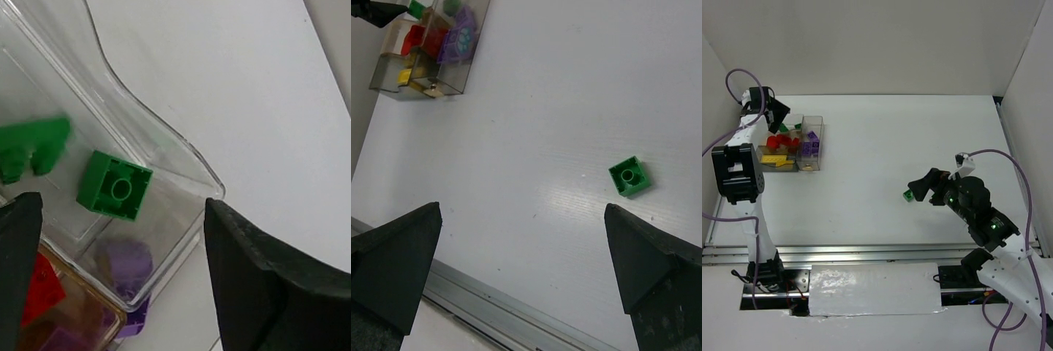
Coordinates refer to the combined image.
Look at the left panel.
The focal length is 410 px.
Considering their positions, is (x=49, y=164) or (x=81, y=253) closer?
(x=49, y=164)

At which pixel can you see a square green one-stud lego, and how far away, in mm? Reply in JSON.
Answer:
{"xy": [115, 185], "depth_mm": 238}

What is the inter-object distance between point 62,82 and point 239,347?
16.9 cm

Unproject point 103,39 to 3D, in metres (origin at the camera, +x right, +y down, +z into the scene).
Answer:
(-0.041, -0.077, 0.227)

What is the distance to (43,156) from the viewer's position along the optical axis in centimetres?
21.8

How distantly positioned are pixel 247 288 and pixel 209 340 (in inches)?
11.10

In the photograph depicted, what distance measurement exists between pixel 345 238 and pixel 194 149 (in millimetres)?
242

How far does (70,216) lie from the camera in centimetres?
24.1

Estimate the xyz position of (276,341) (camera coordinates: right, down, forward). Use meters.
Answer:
(0.017, 0.028, 0.073)

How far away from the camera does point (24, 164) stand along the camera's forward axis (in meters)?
0.212

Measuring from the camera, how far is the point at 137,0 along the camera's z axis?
0.235 metres

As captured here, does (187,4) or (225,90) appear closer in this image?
(187,4)

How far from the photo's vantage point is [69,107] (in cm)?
22.5

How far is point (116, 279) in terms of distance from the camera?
0.242m

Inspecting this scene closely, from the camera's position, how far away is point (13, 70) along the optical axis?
0.659 feet

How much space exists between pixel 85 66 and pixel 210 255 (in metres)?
0.140

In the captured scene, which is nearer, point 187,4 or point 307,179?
point 187,4

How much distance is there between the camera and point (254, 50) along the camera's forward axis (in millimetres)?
303
